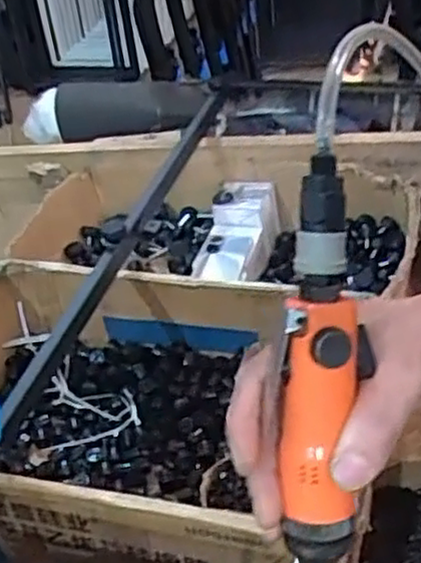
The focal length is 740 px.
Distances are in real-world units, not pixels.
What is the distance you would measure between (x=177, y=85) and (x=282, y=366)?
1.091 meters

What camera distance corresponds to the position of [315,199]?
0.352m

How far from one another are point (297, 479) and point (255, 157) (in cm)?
91.3

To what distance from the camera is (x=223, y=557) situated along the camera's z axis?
0.675m

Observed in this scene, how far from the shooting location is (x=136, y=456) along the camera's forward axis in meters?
0.925

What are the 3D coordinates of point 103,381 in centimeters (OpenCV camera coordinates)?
(-14.5, 13.7, 101.3)

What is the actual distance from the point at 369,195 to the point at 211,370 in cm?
39.2

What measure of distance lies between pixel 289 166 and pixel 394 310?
0.848 m

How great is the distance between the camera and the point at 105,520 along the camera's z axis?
69.8 centimetres

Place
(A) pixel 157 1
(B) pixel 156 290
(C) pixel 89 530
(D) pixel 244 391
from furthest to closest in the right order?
(A) pixel 157 1 → (B) pixel 156 290 → (C) pixel 89 530 → (D) pixel 244 391

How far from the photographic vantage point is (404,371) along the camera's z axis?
0.371 m

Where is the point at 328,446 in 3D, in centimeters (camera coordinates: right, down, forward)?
(5.9, 8.2, 36.2)

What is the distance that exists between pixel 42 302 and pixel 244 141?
0.424m

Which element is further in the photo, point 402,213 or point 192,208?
point 192,208

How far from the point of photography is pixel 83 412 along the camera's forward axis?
984mm

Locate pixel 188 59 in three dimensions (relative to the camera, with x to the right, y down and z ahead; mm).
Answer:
(-45, -475, 1622)

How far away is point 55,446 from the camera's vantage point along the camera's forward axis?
0.952 metres

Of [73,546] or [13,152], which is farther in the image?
[13,152]

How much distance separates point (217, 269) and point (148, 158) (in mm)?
279

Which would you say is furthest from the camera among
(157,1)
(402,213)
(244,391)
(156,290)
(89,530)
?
(157,1)

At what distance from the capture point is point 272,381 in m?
0.375

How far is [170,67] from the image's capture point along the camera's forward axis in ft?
4.955
